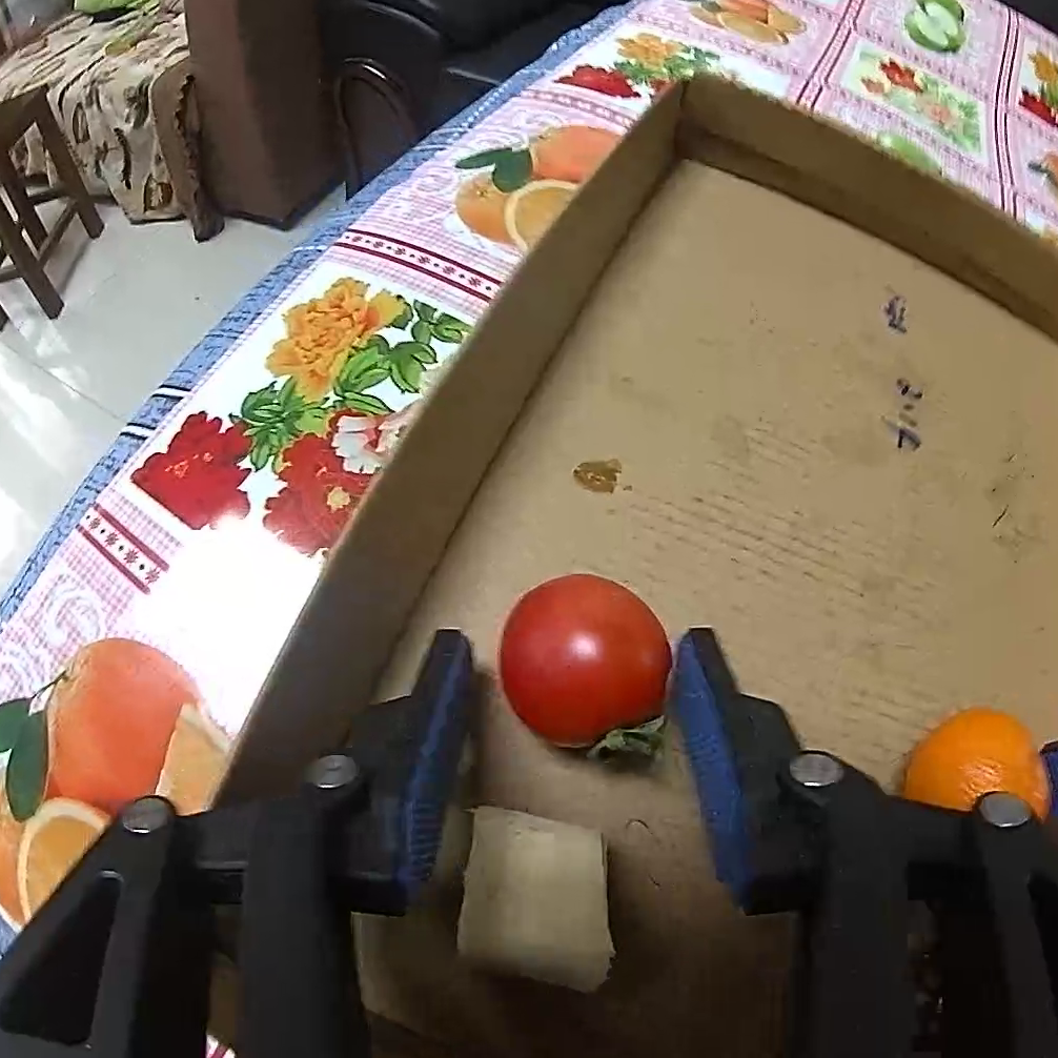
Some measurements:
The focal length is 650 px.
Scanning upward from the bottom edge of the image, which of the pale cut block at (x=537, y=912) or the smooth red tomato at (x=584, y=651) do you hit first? the pale cut block
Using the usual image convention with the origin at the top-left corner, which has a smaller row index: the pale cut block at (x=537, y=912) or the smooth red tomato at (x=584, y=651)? the smooth red tomato
